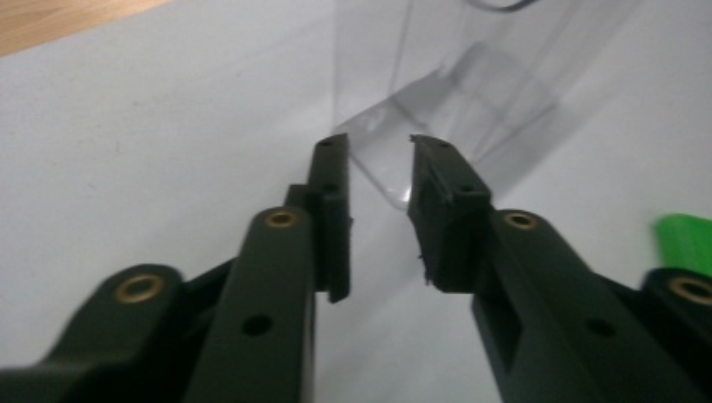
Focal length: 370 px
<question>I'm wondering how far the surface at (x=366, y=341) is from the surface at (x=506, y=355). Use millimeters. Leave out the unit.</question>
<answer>80</answer>
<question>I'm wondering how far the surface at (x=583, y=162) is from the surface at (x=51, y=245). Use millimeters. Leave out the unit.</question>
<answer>253</answer>
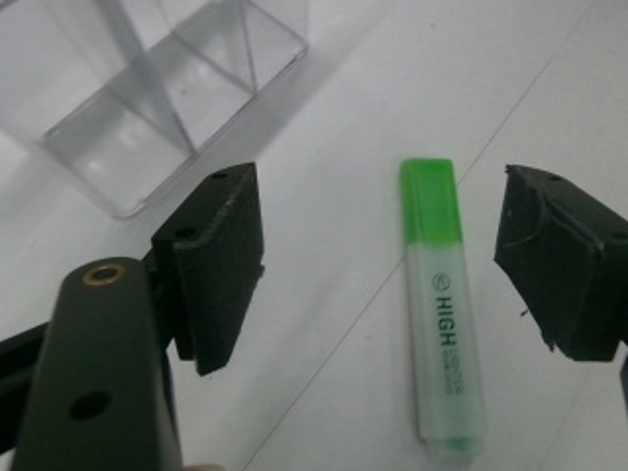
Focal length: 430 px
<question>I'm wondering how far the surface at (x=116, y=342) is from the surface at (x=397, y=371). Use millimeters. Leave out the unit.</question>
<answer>131</answer>
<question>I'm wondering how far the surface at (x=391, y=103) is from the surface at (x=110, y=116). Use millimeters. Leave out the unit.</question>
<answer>133</answer>
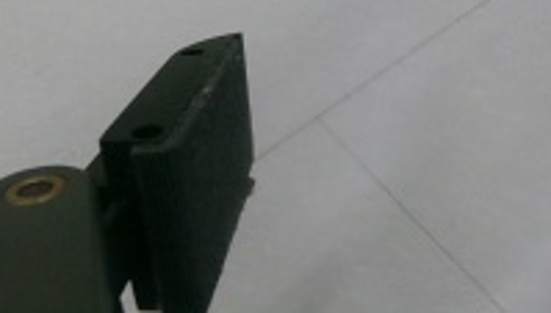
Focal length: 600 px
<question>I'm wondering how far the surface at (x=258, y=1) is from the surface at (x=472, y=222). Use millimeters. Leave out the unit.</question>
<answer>99</answer>
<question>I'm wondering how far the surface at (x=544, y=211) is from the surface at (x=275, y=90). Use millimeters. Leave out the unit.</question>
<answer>84</answer>
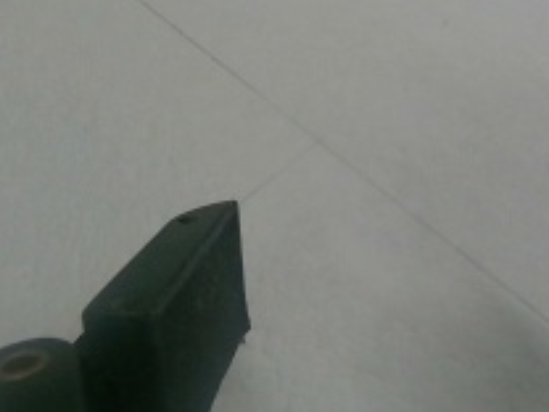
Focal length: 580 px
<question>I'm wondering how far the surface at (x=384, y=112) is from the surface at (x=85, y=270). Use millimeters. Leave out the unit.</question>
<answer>91</answer>
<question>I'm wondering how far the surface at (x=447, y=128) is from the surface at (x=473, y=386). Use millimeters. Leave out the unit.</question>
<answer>73</answer>
